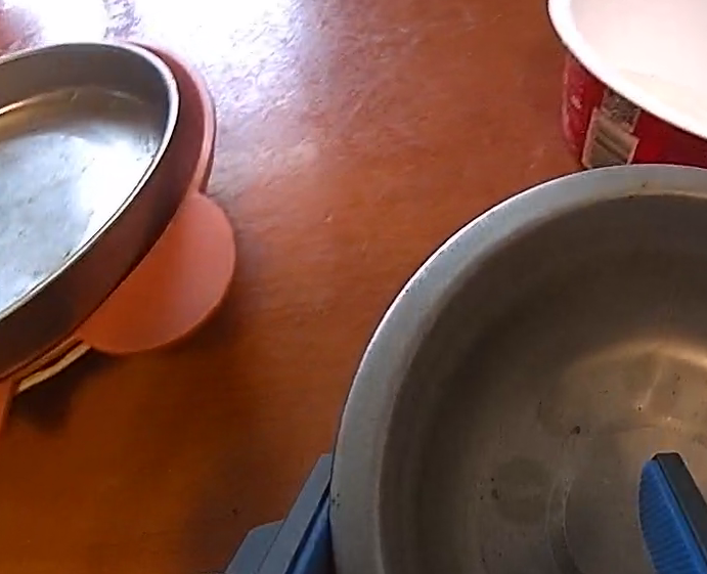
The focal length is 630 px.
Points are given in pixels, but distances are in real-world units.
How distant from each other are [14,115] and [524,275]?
0.19 metres

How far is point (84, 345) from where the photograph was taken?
14.2cm

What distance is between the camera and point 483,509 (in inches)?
5.10

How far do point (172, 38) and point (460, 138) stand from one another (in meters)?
0.14

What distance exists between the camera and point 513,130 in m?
0.23

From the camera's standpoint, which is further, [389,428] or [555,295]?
[555,295]

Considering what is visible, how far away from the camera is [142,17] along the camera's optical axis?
26.6cm

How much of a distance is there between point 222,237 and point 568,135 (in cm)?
13.4

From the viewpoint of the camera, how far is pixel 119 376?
17.2 cm

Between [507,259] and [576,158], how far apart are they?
111 millimetres

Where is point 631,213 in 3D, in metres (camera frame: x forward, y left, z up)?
(0.127, -0.060, 0.017)

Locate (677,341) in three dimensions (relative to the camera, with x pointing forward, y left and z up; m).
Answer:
(0.139, -0.079, -0.013)

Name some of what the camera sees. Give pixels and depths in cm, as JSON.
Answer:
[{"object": "round wooden table", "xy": [327, 31], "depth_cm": 25.8}, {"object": "steel bowl", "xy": [614, 389], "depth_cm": 14.1}]

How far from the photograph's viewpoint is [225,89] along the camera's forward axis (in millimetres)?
236

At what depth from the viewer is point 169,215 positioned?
0.509 feet

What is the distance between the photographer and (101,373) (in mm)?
172

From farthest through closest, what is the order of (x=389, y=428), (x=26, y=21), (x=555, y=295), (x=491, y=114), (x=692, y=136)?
(x=26, y=21), (x=491, y=114), (x=692, y=136), (x=555, y=295), (x=389, y=428)

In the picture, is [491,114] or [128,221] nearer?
[128,221]
